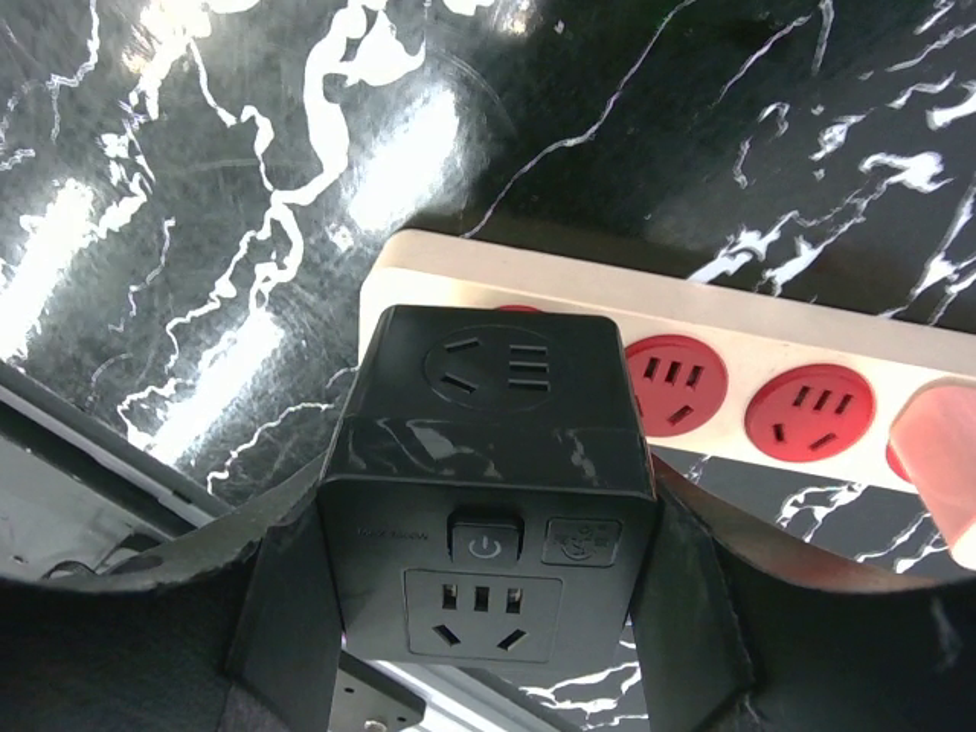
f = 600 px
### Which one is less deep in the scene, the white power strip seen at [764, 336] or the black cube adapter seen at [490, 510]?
It's the black cube adapter.

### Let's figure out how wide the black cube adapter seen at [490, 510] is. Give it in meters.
roughly 0.055 meters

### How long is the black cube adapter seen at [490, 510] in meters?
Somewhere around 0.078 meters.

